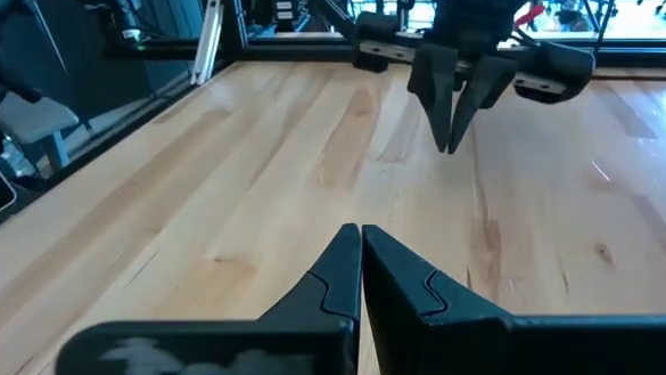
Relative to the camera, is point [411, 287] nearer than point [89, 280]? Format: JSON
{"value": true}
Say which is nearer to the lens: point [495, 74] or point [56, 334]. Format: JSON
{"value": "point [56, 334]"}
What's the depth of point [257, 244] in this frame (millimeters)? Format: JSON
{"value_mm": 259}
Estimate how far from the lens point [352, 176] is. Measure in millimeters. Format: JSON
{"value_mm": 322}
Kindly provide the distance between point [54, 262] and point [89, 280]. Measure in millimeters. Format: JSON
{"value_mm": 40}
